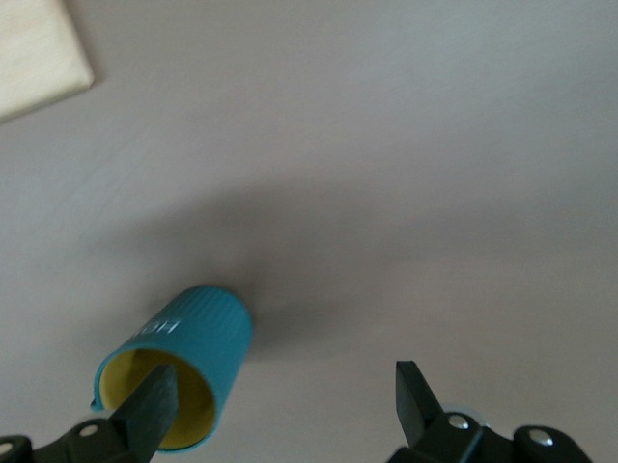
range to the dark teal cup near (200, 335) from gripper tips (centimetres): 9.1
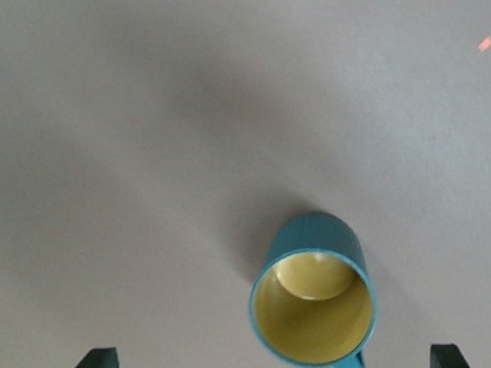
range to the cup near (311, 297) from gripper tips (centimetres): 25.5
